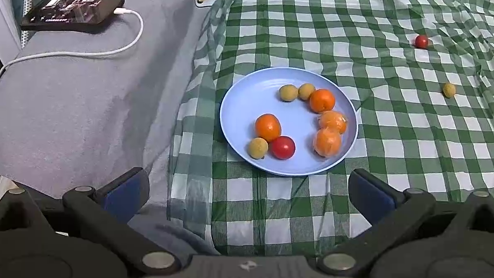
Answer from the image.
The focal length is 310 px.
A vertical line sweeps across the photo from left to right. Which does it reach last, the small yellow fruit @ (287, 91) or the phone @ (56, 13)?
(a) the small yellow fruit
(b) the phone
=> a
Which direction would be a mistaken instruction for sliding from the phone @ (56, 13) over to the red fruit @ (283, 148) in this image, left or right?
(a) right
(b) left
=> b
